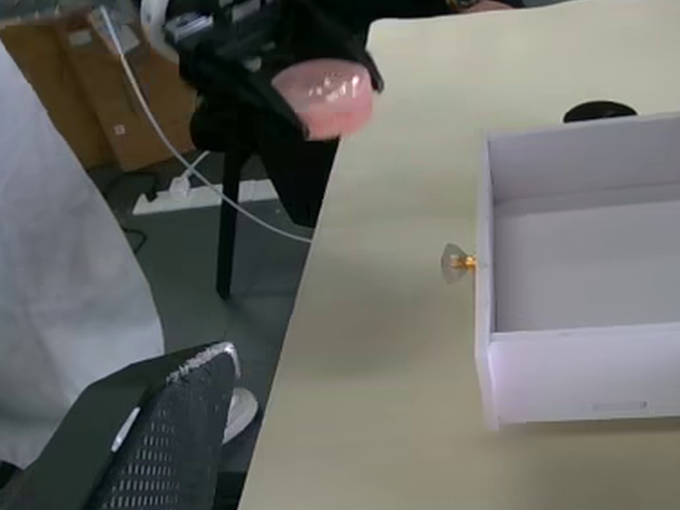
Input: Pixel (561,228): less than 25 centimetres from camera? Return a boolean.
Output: False
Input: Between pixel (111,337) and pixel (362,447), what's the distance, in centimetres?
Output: Roughly 71.4 centimetres in a straight line.
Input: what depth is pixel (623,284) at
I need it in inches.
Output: 11.6 inches, roughly.
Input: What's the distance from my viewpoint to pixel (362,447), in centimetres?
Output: The camera is 34.6 centimetres from pixel (362,447).
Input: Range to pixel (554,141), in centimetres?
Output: 32.5 centimetres from the camera.
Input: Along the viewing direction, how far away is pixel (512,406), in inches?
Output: Depth: 10.1 inches.
